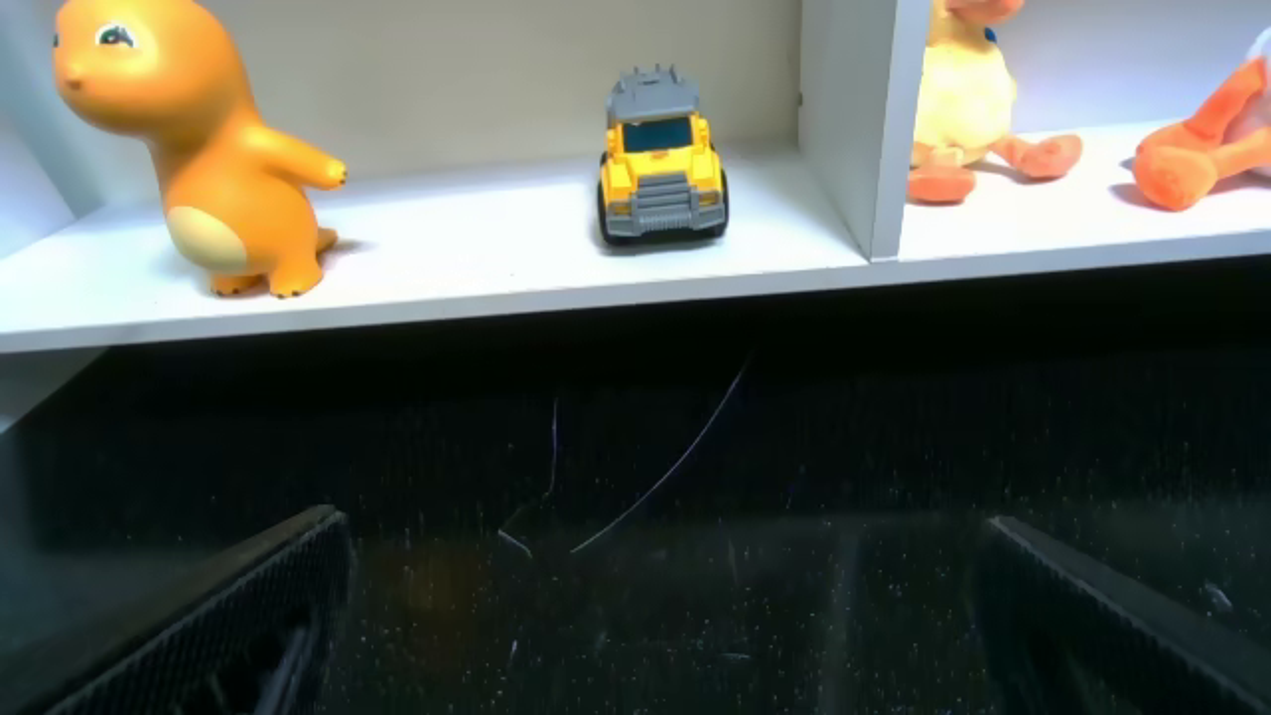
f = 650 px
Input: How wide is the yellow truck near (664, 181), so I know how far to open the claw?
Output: About 54 millimeters.
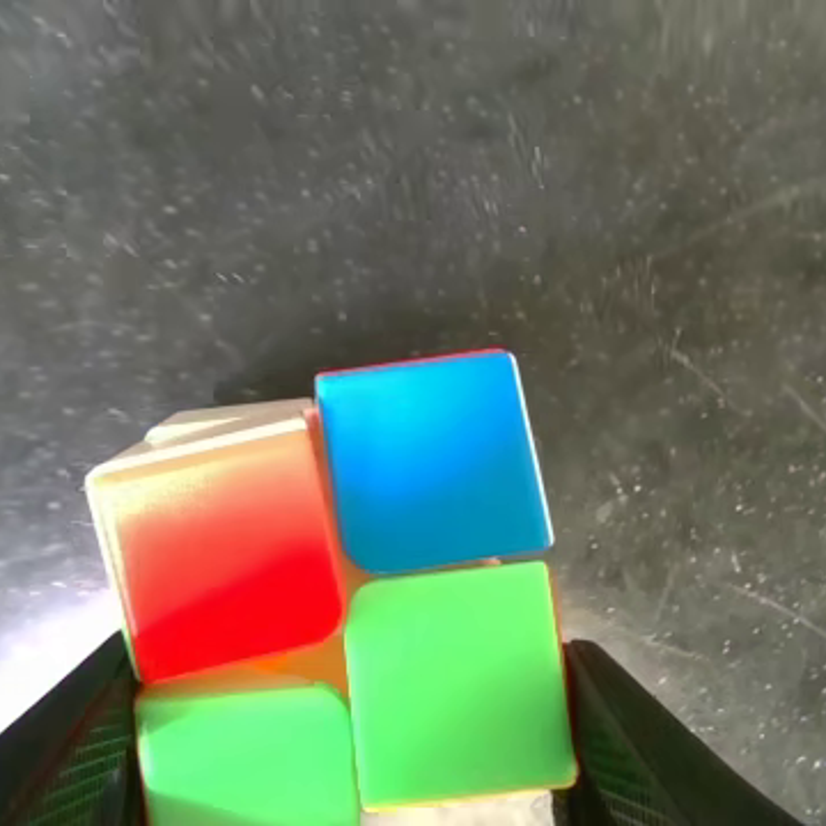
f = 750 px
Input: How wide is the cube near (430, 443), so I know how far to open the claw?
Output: About 25 millimeters.
